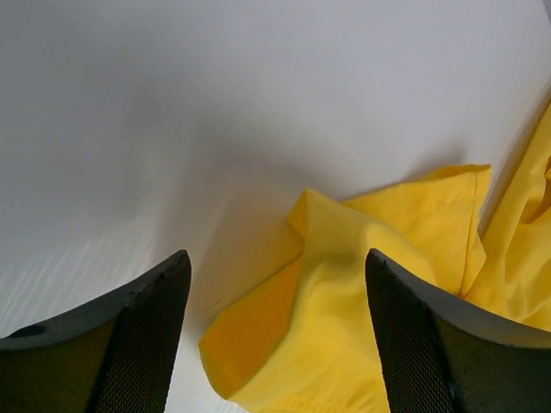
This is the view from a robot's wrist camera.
Tell me if the yellow shorts @ <357, 338> is beyond 10 in from the camera.
Answer:
no
How far off is pixel <486, 263> from whoever took this picture (inches)? Round it.
Answer:
The camera is 13 in from pixel <486, 263>.
Could you estimate how far pixel <311, 368> is from the camera (inches)? Round it.
Answer:
Approximately 8 in.
Would you say pixel <448, 337> is behind pixel <242, 332>, depth-wise, from the camera's view?
Answer:
no
How far off is pixel <481, 167> from whoever took this picture (inches)? Round it.
Answer:
I'd estimate 11 in.
From where the camera sits, does pixel <353, 26> lie nearer than pixel <275, 356>?
Answer:
no
what's the real distance the yellow shorts @ <357, 338> to pixel <353, 26>
Measure in inches. Round it.
Answer:
That's roughly 7 in.
